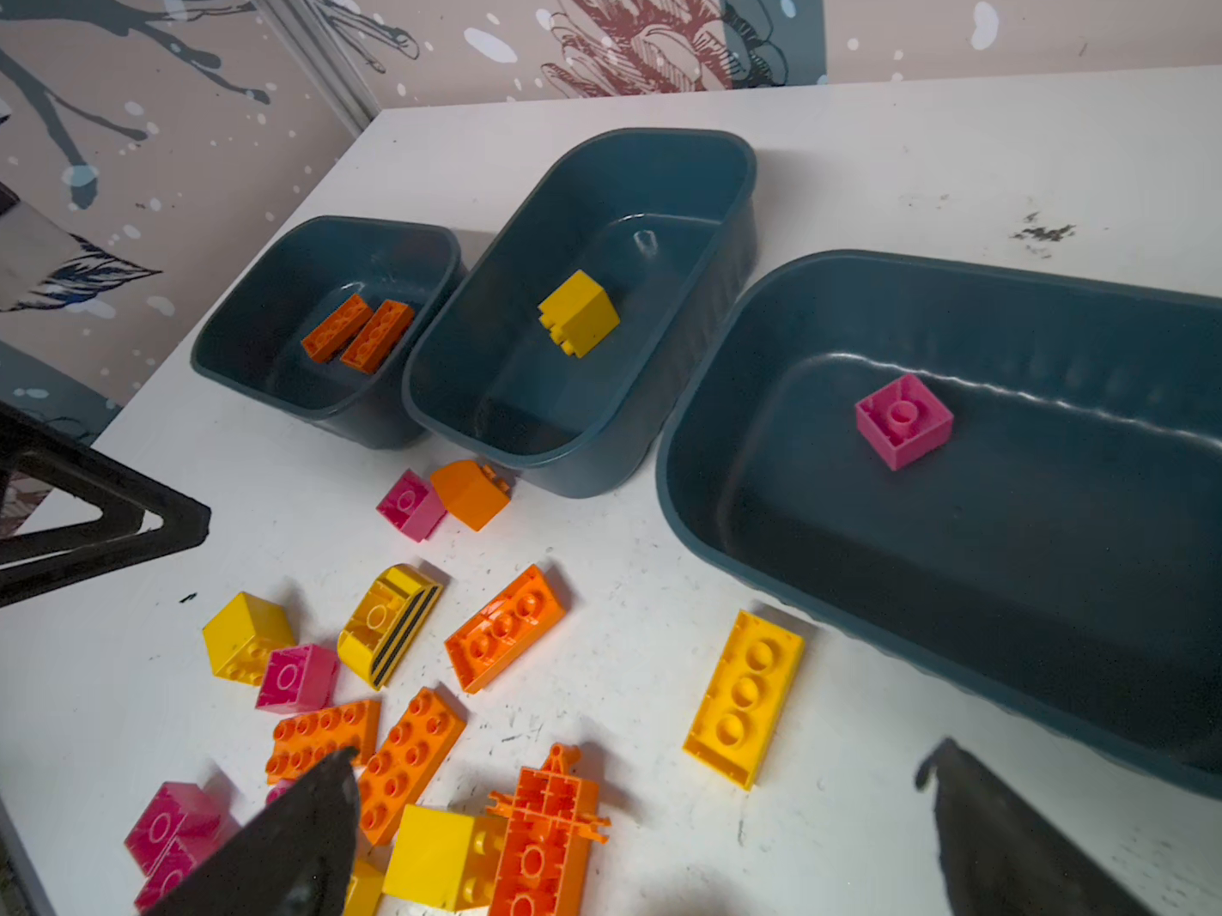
To fit around the yellow oblong lego at <738, 712>, the fingers should spread 3.3 cm.
distance from the pink lego at <904, 420> to the yellow oblong lego at <738, 712> is roughly 15.3 cm
The magenta brick at <183, 813> and the small orange brick at <343, 323> are 35.1 cm apart.
The range from the camera to the small orange brick at <343, 323> is 51.3 cm.
